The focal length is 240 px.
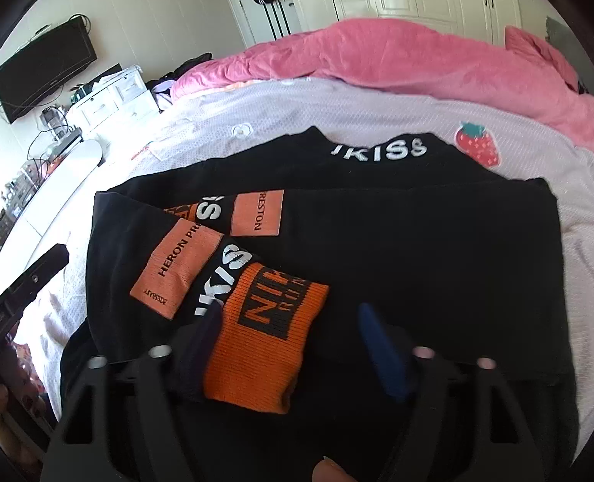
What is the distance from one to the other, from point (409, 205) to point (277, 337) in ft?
0.416

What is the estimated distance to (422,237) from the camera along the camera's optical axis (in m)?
0.140

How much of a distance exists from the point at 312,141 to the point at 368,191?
9.1cm

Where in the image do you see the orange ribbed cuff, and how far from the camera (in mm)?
(263,338), 117 mm

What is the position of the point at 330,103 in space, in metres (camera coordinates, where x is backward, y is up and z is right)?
(-0.304, 0.204, 0.050)

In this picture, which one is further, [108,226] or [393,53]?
[393,53]

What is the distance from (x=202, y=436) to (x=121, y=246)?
0.147 meters

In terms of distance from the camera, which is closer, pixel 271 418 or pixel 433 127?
pixel 271 418

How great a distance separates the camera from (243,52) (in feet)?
1.998

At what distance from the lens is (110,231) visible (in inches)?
6.16

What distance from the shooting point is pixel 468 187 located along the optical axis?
5.96 inches

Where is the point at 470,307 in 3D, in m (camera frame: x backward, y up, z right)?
(-0.104, -0.037, 0.099)

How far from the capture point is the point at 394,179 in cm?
17.7

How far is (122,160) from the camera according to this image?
43.1 centimetres

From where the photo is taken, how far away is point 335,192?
181 millimetres

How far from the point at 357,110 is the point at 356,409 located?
0.319 m

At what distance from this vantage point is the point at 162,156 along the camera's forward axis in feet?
1.097

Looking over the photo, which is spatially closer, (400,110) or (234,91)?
(400,110)
